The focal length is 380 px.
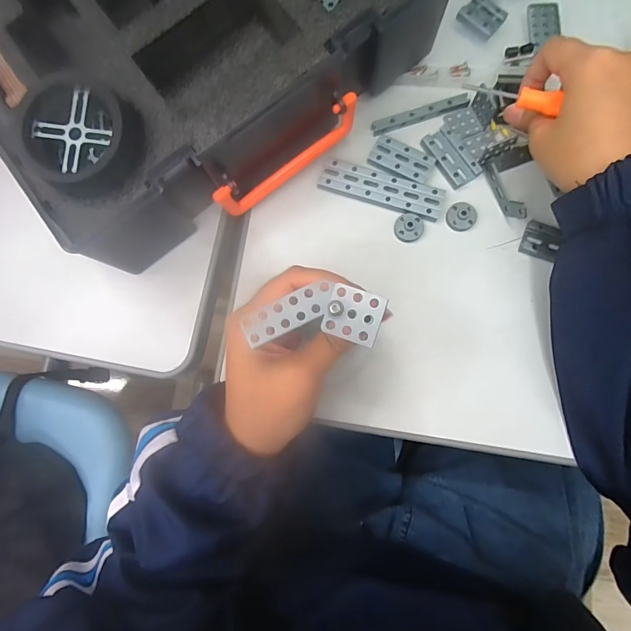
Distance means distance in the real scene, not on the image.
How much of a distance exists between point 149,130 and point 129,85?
0.110ft

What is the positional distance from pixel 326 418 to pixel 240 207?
0.165 meters

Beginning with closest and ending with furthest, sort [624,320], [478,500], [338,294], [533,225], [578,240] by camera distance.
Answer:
1. [338,294]
2. [624,320]
3. [578,240]
4. [533,225]
5. [478,500]

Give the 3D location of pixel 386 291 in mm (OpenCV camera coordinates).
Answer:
(53, -18, 283)

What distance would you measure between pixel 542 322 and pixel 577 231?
0.069 m

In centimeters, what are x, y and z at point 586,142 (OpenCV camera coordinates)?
(15.6, -10.0, 21.8)

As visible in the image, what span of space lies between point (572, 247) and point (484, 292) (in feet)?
0.201

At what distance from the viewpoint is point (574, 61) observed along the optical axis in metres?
0.225

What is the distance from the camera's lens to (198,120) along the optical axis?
0.234m

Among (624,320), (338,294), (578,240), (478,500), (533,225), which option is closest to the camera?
(338,294)

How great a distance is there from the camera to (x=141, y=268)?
0.284 metres

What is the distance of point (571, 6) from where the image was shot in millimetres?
315

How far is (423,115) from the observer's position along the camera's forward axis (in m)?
0.300

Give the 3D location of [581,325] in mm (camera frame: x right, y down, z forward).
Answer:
(161, 6, 229)

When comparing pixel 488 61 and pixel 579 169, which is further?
pixel 488 61

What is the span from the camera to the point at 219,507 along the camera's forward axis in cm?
22.1

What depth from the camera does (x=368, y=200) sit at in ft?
0.947

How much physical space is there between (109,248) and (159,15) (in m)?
0.152

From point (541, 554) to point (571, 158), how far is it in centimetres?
36.1

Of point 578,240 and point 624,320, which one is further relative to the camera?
point 578,240

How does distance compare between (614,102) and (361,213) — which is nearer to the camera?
(614,102)

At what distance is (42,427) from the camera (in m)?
0.557

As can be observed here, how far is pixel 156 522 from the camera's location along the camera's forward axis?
0.214 metres
